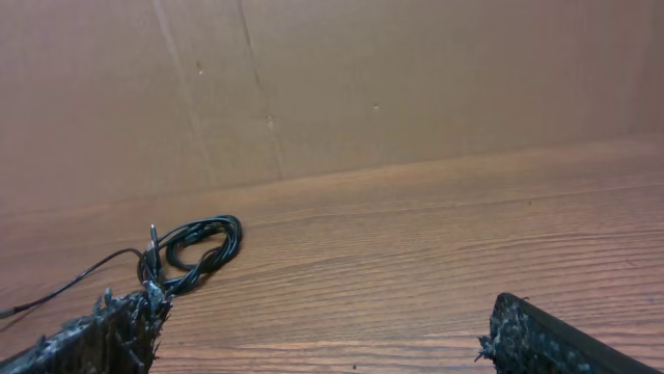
Lining my fingers up with the knot near <197, 249> takes a sideways move of 19.0 centimeters to the left.
